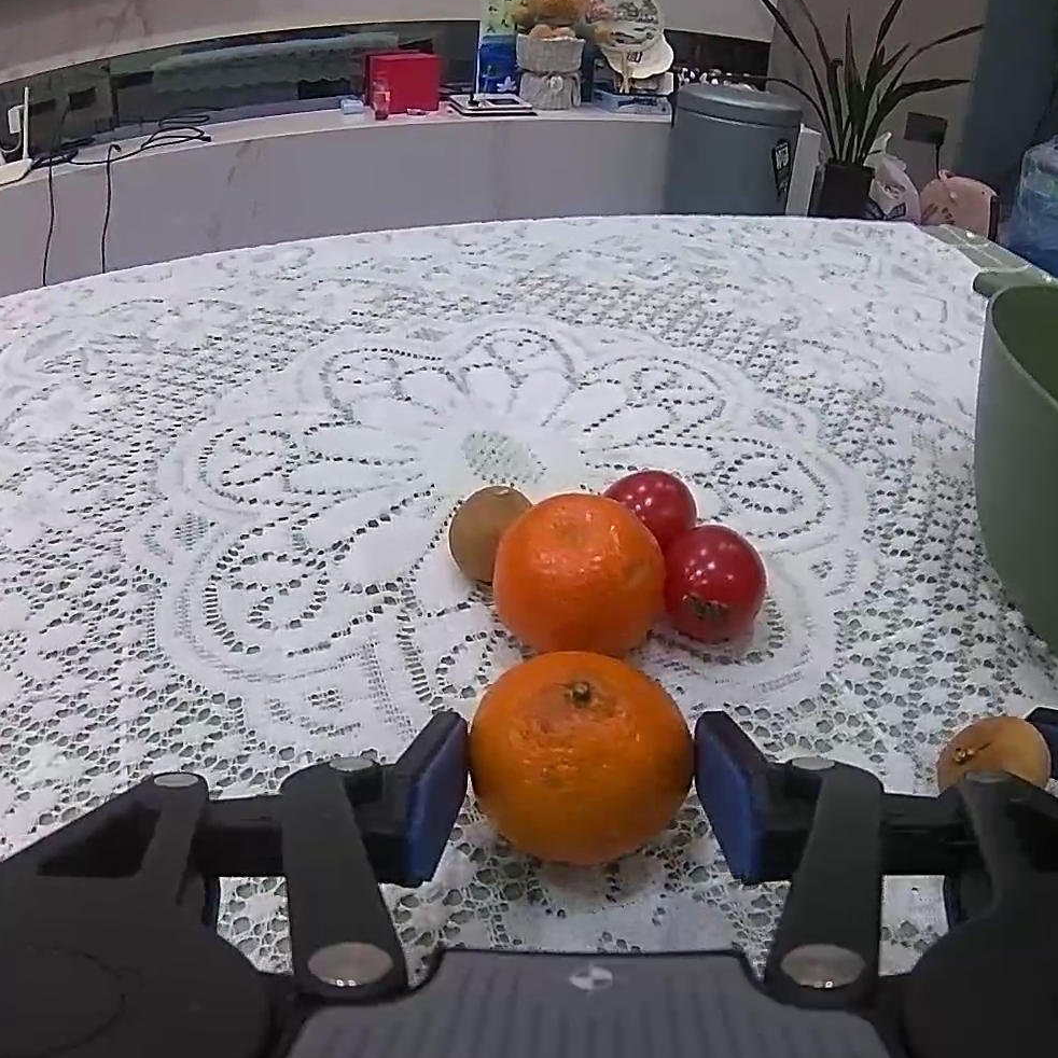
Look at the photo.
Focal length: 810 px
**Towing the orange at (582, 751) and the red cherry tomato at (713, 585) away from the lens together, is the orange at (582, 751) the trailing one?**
Yes.

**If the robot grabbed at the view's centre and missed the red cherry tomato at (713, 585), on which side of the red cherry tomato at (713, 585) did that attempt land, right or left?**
Left.

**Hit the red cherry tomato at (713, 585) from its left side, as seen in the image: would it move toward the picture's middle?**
No.

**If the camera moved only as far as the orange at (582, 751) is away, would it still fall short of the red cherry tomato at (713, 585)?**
Yes.

